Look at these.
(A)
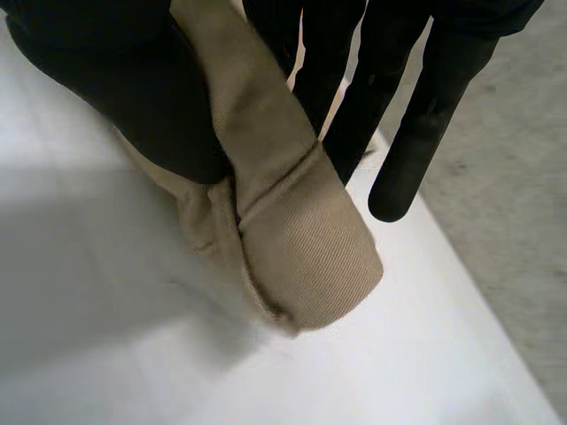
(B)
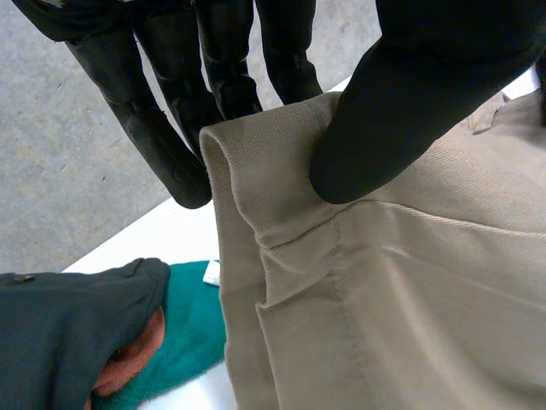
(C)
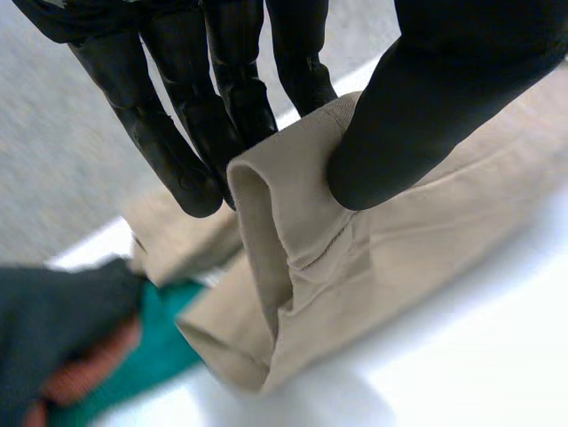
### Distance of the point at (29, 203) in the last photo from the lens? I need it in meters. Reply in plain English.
The range from the camera to the point at (29, 203) in the last photo is 0.54 m.

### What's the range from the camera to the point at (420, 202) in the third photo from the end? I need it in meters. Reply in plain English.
Looking through the camera, the point at (420, 202) in the third photo from the end is about 0.56 m away.

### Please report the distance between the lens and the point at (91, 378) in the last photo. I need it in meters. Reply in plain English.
The point at (91, 378) in the last photo is at a depth of 0.25 m.

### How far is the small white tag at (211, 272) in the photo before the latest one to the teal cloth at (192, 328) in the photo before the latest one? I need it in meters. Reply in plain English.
The 3D distance between the small white tag at (211, 272) in the photo before the latest one and the teal cloth at (192, 328) in the photo before the latest one comes to 0.07 m.

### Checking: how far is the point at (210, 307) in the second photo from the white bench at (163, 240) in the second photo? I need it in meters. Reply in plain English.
A straight line from the point at (210, 307) in the second photo to the white bench at (163, 240) in the second photo would be 0.24 m long.

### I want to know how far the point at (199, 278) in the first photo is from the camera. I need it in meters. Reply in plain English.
The camera is separated from the point at (199, 278) in the first photo by 0.16 m.

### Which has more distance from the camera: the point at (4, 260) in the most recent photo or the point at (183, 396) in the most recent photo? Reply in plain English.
Seen from the camera, of the point at (183, 396) in the most recent photo and the point at (4, 260) in the most recent photo the further one is the point at (4, 260) in the most recent photo.

